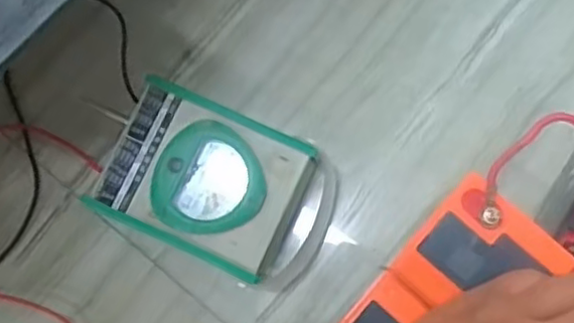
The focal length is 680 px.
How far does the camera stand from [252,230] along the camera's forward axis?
52.1cm

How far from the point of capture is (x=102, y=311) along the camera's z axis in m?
0.59

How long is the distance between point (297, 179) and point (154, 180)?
0.360 ft

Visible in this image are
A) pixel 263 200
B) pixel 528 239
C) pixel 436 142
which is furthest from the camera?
pixel 436 142

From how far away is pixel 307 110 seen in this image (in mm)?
589

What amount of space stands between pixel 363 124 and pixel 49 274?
29.9 centimetres

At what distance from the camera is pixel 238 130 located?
53.3 centimetres

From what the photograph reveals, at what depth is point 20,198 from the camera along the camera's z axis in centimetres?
63.2

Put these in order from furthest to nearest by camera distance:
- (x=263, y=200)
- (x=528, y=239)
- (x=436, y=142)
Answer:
(x=436, y=142), (x=263, y=200), (x=528, y=239)

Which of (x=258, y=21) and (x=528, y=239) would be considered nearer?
(x=528, y=239)

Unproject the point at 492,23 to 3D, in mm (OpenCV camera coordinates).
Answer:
(185, -124, 591)

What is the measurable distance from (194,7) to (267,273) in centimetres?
25.0

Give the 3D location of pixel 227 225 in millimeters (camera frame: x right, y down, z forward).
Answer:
(-45, 48, 521)

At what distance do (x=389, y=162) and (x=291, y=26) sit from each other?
0.498 ft

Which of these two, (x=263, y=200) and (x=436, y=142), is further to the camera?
(x=436, y=142)

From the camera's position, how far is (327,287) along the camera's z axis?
0.57m

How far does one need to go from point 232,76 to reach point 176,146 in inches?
4.04

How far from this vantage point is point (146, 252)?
1.930 ft

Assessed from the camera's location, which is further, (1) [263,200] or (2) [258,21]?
(2) [258,21]

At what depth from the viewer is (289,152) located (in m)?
0.53

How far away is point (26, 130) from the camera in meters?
0.62

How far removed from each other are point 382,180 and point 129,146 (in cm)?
20.9

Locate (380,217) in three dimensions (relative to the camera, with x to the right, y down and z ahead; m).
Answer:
(0.079, 0.047, 0.573)
